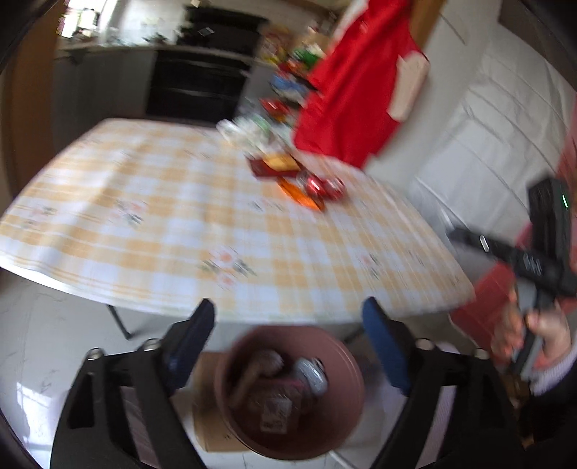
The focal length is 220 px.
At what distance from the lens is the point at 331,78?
65.1 centimetres

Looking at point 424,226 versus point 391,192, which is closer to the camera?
point 424,226

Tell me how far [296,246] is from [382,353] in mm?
292

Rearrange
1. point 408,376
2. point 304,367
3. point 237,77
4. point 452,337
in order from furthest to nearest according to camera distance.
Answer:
point 237,77 → point 452,337 → point 304,367 → point 408,376

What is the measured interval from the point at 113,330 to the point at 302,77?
1.675 m

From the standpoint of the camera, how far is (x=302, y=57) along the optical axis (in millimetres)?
1076

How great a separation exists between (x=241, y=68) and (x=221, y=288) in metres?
1.985

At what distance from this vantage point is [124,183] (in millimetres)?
319

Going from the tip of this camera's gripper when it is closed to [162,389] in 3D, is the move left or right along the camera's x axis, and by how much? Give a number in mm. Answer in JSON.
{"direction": "left", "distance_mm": 40}

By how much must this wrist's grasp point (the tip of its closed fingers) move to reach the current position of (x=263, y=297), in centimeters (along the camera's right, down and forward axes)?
(-3.1, 3.9, 14.9)

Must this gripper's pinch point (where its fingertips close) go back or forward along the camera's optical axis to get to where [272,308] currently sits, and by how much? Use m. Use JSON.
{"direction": "forward", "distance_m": 0.142}

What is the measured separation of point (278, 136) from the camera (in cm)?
61.6

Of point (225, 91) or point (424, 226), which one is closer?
point (424, 226)

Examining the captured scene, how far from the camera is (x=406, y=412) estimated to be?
0.045m

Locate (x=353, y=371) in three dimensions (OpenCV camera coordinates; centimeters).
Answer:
(12.5, 24.9, 35.6)

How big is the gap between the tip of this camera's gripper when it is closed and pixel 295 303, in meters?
0.168

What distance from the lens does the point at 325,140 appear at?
73.9 centimetres

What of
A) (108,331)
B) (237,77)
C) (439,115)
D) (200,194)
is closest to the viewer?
(200,194)

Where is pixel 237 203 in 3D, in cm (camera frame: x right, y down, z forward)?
(-9.1, -6.7, 39.6)

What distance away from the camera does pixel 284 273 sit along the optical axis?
12.64 inches

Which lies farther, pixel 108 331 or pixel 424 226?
pixel 424 226

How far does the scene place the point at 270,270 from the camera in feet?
1.034

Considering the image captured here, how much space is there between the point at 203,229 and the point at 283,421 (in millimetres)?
386

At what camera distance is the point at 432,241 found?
0.652 m

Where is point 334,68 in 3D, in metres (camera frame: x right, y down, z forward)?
(0.174, -0.628, 0.623)

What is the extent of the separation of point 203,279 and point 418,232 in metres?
0.668

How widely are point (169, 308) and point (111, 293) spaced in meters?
0.077
